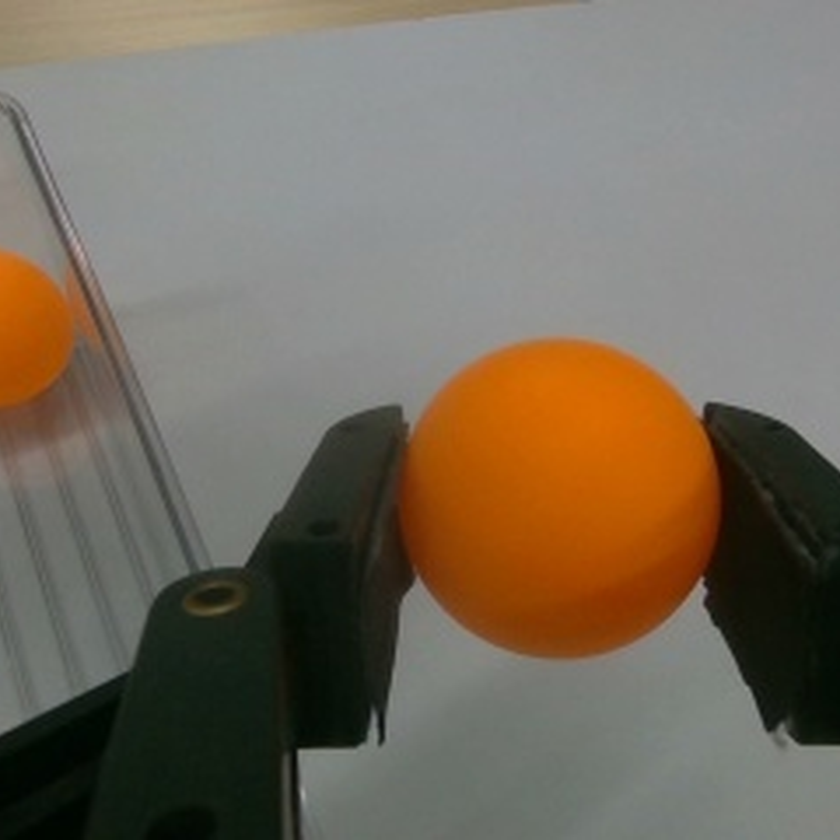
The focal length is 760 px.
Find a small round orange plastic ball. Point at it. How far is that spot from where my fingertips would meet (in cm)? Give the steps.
Where the fingertips would meet: pixel (544, 470), depth ≈ 11.4 cm
Small round orange plastic ball: pixel (558, 498), depth ≈ 7.9 cm
Forward = object depth − fingertip depth = 7.9 − 11.4 = -3.5 cm
Right of the fingertips ≈ -0.1 cm
Down from the fingertips ≈ 0.1 cm
Straight-line distance = √(forward² + right² + down²) = √((-3.5)² + (-0.1)² + 0.1²) = 3.5 cm
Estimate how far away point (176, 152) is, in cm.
27.0
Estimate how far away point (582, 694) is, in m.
0.198
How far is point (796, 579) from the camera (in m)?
0.071
